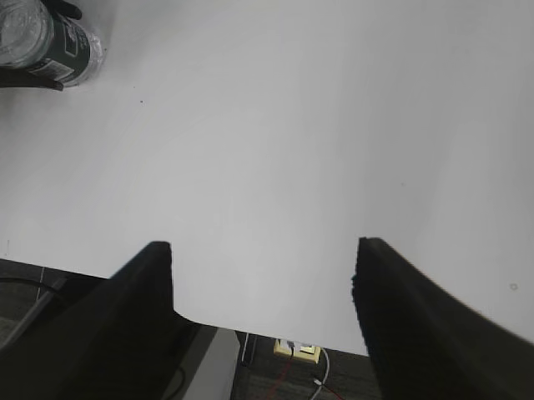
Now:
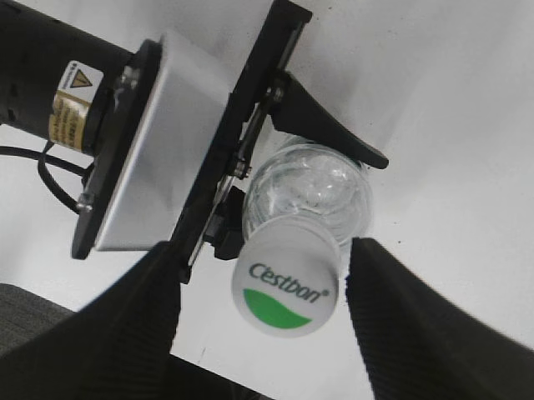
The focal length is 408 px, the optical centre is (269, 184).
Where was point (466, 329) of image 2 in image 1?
on the gripper
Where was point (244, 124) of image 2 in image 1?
out of view
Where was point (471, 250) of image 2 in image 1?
[201, 76]
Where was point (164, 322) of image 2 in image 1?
on the gripper
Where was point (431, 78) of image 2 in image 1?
out of view
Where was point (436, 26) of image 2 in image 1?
out of view
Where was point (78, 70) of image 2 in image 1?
out of view
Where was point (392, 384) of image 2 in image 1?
on the gripper
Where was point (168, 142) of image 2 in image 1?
out of view
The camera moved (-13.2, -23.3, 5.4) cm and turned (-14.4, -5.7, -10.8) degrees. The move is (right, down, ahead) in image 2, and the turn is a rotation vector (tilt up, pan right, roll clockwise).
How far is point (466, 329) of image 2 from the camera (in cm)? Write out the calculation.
Same point in image 1: it moves with the camera, so can't triangulate
Depth ≈ 7.4 cm
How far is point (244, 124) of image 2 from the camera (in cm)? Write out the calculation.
Same point in image 1: out of view, so can't triangulate
Depth ≈ 21.2 cm
